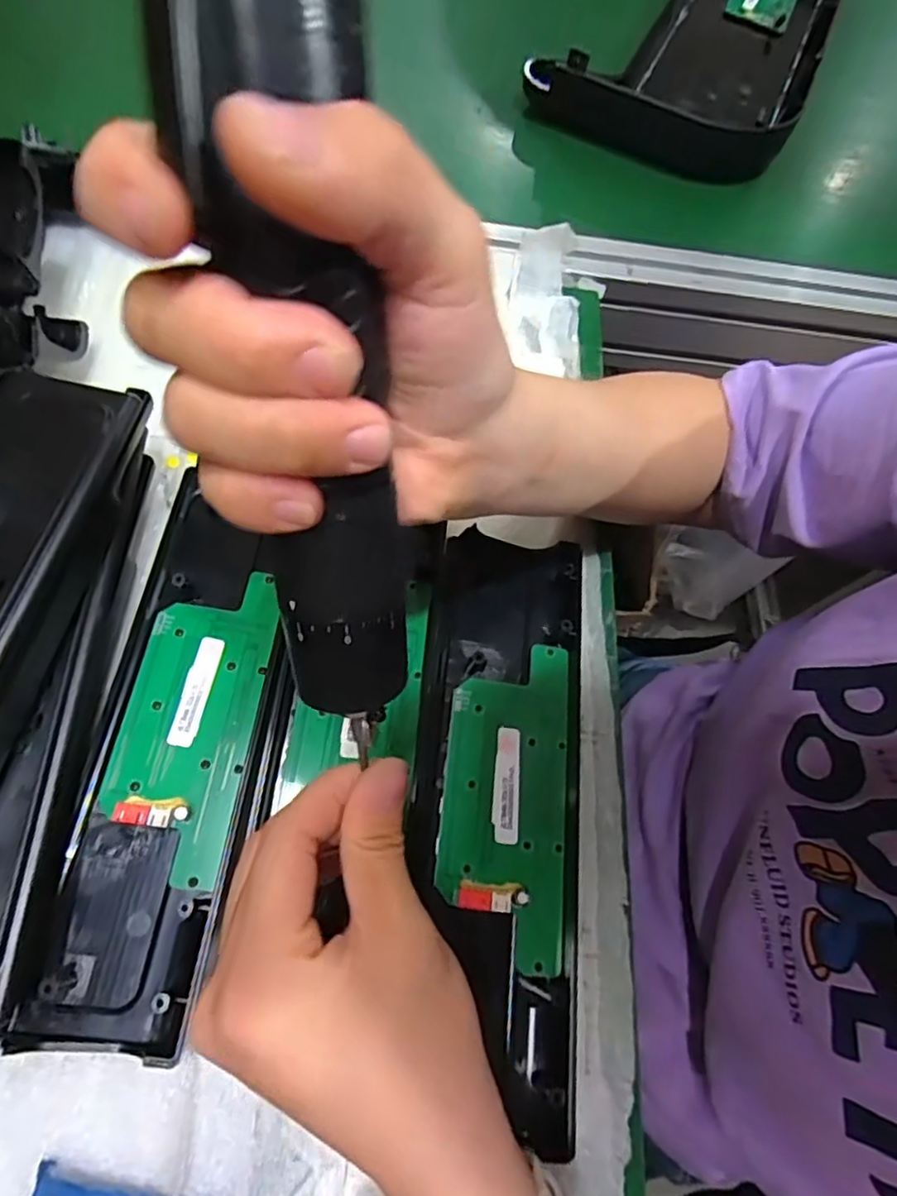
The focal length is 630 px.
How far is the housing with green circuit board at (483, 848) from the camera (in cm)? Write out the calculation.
Edges: (547, 549), (539, 1159)
True size ≈ 27.1 cm
Size in pixels = sqrt((547 - 539)^2 + (1159 - 549)^2) = 610 px
Depth = focal length * true size / size in pixels = 630 * 27.1 / 610 = 28.0 cm
